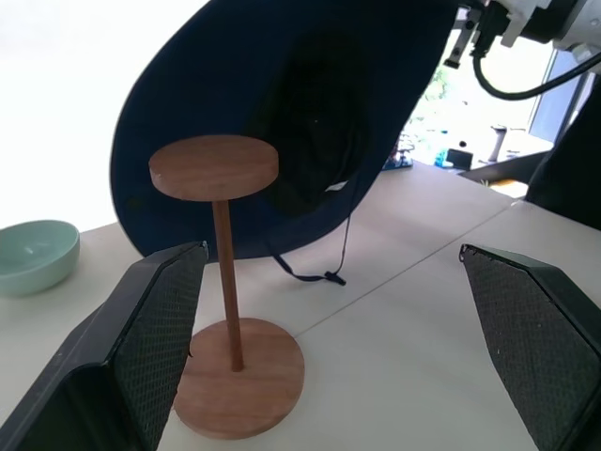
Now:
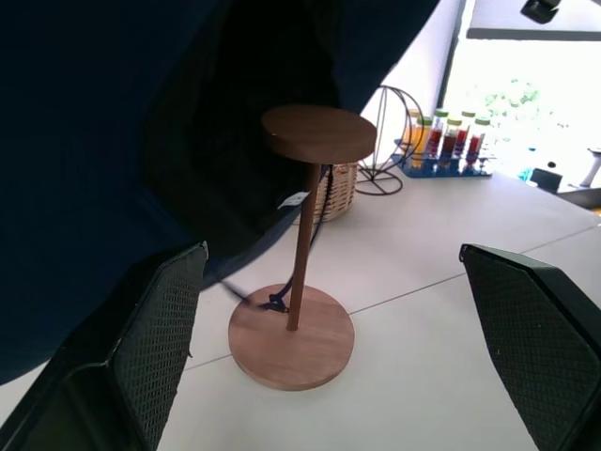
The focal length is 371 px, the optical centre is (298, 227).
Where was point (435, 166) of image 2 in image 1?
hidden
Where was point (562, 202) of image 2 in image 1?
[480, 187]
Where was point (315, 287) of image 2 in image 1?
[255, 314]
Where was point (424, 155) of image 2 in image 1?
hidden
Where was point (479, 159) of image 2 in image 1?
[399, 151]
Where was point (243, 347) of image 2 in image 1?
[184, 400]
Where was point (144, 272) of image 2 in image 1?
on the gripper
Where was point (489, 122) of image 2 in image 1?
hidden
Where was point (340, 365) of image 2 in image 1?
[291, 400]
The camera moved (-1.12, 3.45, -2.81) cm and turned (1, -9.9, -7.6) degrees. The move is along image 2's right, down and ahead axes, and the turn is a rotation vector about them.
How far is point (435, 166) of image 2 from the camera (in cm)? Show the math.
Same point in image 1: hidden, so can't triangulate
Depth by eye: about 79.5 cm
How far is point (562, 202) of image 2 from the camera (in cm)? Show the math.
Same point in image 1: (480, 187)
Lens distortion: too large to triangulate
Depth by eye: about 73.7 cm
